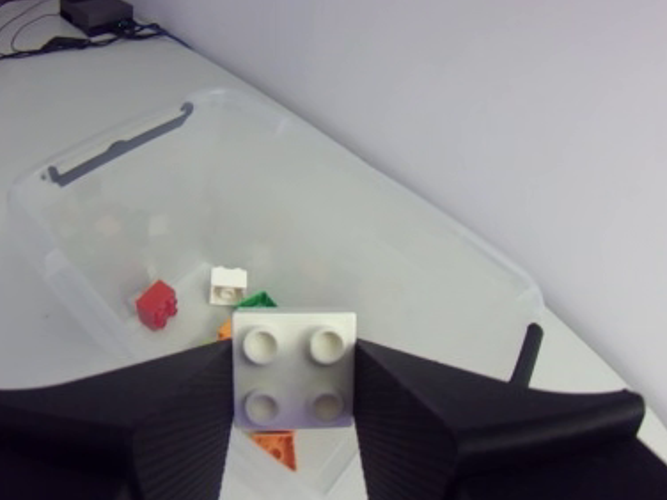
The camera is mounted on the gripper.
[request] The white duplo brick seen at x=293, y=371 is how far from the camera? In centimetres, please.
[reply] It's roughly 9.4 cm from the lens.
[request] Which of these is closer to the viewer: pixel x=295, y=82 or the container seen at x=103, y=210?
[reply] The nearer one is the container seen at x=103, y=210.
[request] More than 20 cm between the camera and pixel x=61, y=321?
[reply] yep
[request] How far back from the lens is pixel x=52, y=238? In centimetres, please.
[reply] Close to 16.0 cm.
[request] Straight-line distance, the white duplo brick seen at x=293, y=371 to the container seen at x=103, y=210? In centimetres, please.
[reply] Best guess: 22.0 cm.
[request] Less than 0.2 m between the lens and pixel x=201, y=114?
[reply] nope
